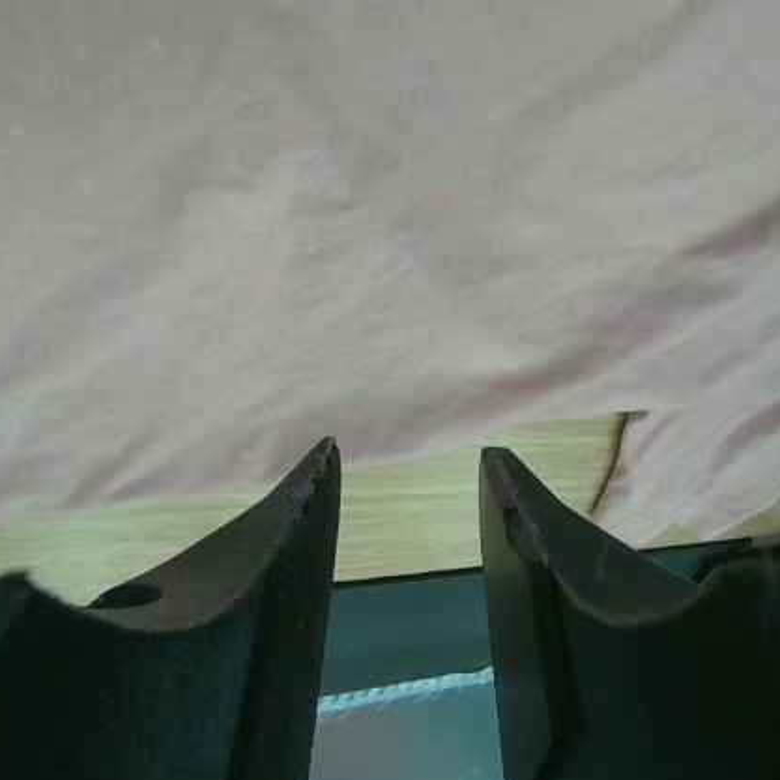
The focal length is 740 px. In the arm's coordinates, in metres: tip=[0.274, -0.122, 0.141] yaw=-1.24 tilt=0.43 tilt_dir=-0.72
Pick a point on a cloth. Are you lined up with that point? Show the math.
Cloth: pixel (206, 189)
Spot straight below the gripper: (271, 196)
Error right in the image ≈ -0.020 m
Error up in the image ≈ 0.006 m
Image right, in the arm's axes = (cos(yaw), sin(yaw)) = (cos(-1.24), sin(-1.24)) = (0.325, -0.946)
Image up, in the arm's axes = (-sin(yaw), cos(yaw)) = (0.946, 0.325)
Move = error right * image right + error up * image up = -0.020 * (0.325, -0.946) + 0.006 * (0.946, 0.325) = (-0.001, 0.021) m
Goal = tip + move = (0.274, -0.122) + (-0.001, 0.021) = (0.273, -0.101) m
Length of the move = sqrt((-0.001)^2 + 0.021^2) = 0.021 m
Lined up (within 0.02 m)? 0.021 >= 0.02, so no
